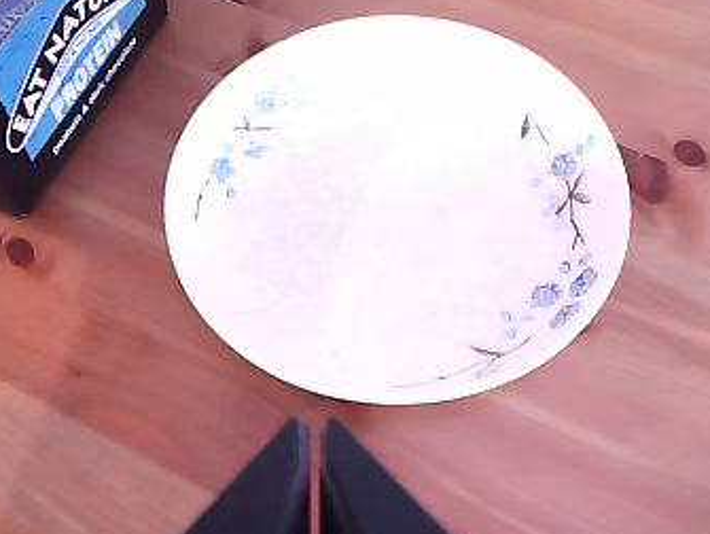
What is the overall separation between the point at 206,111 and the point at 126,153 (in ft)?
0.191

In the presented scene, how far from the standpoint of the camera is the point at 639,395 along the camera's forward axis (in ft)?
1.308

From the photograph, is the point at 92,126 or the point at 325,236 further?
the point at 92,126

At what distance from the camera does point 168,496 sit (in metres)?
0.377

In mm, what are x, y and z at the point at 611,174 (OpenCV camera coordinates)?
(107, -39, 409)

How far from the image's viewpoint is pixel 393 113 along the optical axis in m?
0.457

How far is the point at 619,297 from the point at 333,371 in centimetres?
13.0

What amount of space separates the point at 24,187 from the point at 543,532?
0.266 m

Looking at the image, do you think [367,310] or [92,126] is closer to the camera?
[367,310]

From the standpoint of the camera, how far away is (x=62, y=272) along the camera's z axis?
0.426m

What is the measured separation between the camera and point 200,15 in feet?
1.643

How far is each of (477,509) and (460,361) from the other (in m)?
0.058

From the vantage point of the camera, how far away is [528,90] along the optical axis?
0.439m

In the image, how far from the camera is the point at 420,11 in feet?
1.646

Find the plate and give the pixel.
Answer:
[399,204]

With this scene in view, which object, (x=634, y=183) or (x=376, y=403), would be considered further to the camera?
(x=634, y=183)

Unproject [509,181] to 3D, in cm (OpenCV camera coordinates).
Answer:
(7.0, -3.9, 43.7)

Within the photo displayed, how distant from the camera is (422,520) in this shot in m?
0.101
